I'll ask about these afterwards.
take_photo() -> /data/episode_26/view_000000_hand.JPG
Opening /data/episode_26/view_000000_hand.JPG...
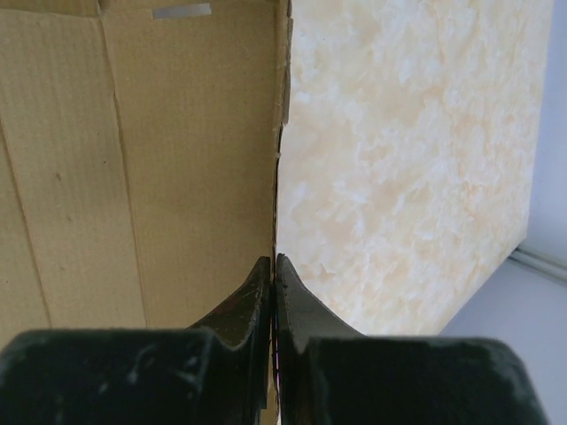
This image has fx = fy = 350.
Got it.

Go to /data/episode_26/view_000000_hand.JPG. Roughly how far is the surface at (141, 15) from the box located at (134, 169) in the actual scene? 82 millimeters.
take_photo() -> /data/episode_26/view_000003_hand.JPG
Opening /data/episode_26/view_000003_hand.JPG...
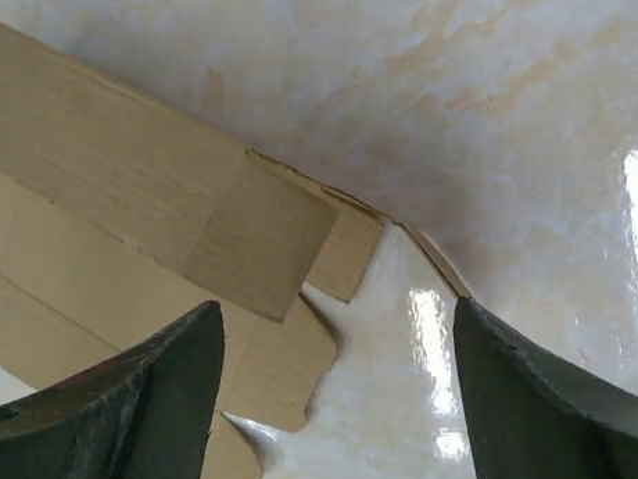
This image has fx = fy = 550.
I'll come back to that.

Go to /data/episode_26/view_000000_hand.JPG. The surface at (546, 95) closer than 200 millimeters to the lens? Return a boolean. False
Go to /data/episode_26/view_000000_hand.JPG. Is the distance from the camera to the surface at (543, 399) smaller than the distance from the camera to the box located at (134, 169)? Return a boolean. False
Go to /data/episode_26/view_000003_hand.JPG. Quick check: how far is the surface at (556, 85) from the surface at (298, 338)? 173 millimeters.
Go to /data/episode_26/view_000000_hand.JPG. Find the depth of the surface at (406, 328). 471 millimeters.
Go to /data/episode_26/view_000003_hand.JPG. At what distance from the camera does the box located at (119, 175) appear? 197 millimeters.
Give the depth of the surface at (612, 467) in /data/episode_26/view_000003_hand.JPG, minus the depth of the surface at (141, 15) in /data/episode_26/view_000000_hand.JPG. -120 millimeters.
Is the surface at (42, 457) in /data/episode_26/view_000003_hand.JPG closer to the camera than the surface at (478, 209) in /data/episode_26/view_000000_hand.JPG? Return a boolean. True
